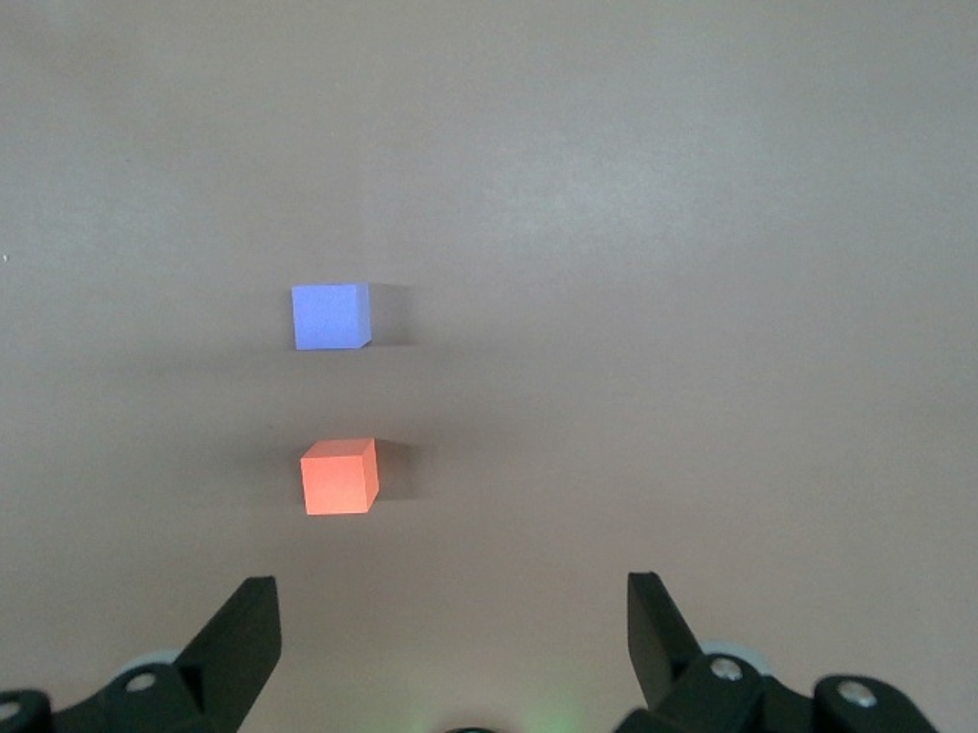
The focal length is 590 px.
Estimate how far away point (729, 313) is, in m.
0.607
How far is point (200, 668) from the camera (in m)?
0.114
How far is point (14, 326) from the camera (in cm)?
61.8
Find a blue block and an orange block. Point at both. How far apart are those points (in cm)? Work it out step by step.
Blue block: pixel (330, 313), depth ≈ 55.4 cm
Orange block: pixel (341, 484), depth ≈ 58.4 cm
Offset in the image plane ≈ 16.6 cm
Depth offset = 58.4 − 55.4 = 3.0 cm
Distance = √(offset in the image plane² + depth offset²) = √(16.6² + 3.0²) = 16.9 cm
